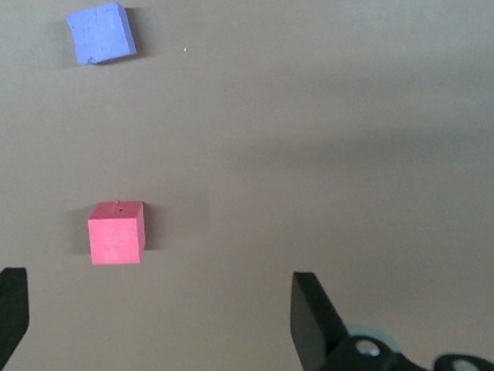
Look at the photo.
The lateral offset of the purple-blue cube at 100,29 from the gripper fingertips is 9 cm to the left.
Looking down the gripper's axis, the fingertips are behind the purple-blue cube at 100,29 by 35 cm.
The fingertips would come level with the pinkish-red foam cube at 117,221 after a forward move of 37 cm.
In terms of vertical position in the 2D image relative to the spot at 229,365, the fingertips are further up.
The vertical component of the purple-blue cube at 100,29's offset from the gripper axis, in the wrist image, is 14 cm up.
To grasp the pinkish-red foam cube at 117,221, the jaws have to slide left.
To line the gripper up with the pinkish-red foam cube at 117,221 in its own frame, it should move 8 cm to the left and 8 cm down.
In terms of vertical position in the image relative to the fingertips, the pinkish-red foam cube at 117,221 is further up.
